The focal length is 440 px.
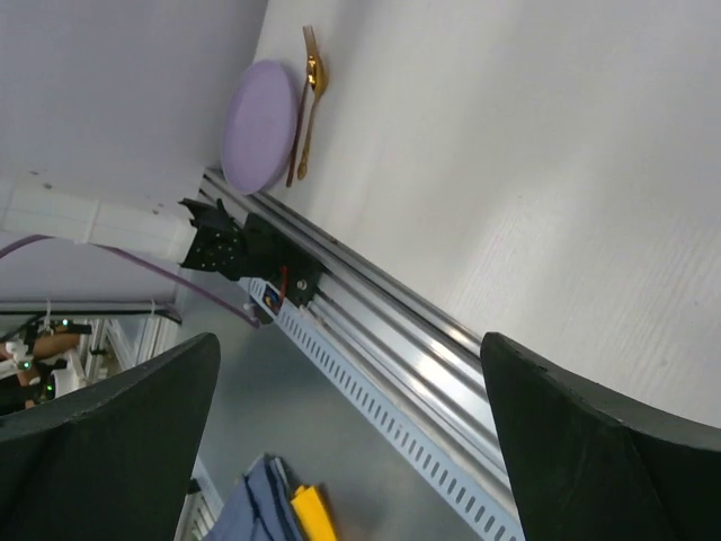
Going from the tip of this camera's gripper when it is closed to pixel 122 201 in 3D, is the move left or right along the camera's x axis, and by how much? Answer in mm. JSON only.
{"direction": "left", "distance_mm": 248}

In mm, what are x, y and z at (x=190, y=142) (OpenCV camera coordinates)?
(-307, -239, 795)

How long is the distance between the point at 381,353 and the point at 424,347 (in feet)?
0.193

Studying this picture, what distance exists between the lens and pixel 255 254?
58.3 centimetres

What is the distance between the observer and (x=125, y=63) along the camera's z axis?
681mm

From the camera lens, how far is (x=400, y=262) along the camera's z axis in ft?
1.563

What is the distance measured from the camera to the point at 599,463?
7.8 cm

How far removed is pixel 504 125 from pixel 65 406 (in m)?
0.390

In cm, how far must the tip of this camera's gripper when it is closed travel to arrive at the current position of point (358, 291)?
37.2

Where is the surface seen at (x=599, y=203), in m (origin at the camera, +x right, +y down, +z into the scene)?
(0.180, -0.053, 0.329)

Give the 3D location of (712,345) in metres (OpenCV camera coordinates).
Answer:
(0.226, 0.045, 0.279)

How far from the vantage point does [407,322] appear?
0.466 meters

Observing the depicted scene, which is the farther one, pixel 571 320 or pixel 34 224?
pixel 34 224

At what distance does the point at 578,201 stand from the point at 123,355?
3.667 ft

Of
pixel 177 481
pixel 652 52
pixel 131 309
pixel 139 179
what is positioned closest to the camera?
pixel 177 481

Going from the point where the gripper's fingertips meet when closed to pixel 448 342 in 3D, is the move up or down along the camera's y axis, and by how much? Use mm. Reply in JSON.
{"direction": "down", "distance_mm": 45}

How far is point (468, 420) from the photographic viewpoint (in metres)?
0.407

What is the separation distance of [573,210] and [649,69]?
0.107 m

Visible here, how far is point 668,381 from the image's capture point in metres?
0.297

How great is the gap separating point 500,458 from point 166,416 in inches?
13.63

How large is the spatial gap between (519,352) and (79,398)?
10.4 cm

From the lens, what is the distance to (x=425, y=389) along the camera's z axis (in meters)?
0.444

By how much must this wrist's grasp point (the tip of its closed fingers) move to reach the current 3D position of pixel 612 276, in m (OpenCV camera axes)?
(0.189, -0.019, 0.173)

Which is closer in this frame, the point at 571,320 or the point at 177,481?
the point at 177,481

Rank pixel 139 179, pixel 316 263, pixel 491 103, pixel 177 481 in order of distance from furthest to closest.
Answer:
pixel 139 179, pixel 316 263, pixel 491 103, pixel 177 481

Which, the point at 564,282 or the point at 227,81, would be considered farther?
the point at 227,81

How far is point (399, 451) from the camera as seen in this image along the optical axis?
462 mm
